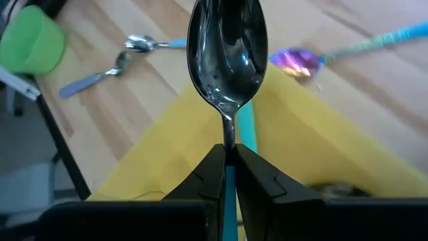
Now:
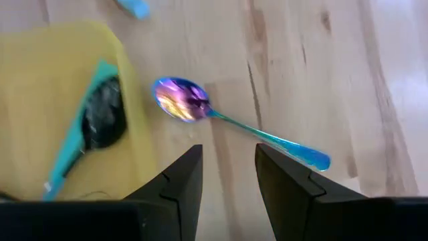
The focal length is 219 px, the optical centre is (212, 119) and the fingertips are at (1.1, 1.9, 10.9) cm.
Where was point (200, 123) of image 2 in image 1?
[320, 72]
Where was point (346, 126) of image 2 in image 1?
out of view
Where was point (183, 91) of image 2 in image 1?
[296, 58]
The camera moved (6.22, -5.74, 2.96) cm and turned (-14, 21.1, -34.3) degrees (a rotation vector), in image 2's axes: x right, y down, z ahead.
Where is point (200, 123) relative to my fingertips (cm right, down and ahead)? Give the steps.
In image 1: (320, 72)
Lens distortion: small
Corrected for the turn = (320, 72) rotated by (14, -21.1, 34.3) degrees = (260, 68)
Parallax in x = 260 − 200 = 60 px
Pixels from centre = 260 − 212 = 48 px
Depth = (focal length × move right − pixels from centre × move ahead) ÷ parallax = (219 × 6.22 − 48 × 2.96) ÷ 60 = (1362.18 − 142.08) ÷ 60 = 1220.1 ÷ 60 = 20.3 cm
Right of the camera = (x − centre x) × depth ÷ focal length = (200 − 212) × 20.3 ÷ 219 = -1.1 cm
Down from the camera = (y − centre y) × depth ÷ focal length = (123 − 119) × 20.3 ÷ 219 = 0.4 cm
Offset = (right, down, depth) − fingertips = (-1.1, 0.4, 20.3) − (1.1, 1.9, 10.9) = (-2.2, -1.5, 9.4) cm
Between the fingers? no
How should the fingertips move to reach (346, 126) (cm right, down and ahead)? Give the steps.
In image 1: out of view, so can't triangulate
Depth by eye ≈ 20.9 cm
Right of the camera = (x − centre x) × depth ÷ focal length = (346 − 212) × 20.9 ÷ 219 = 12.8 cm
Down from the camera = (y − centre y) × depth ÷ focal length = (126 − 119) × 20.9 ÷ 219 = 0.7 cm
Offset = (right, down, depth) − fingertips = (12.8, 0.7, 20.9) − (1.1, 1.9, 10.9) = (11.7, -1.2, 10.0) cm
Between the fingers? no
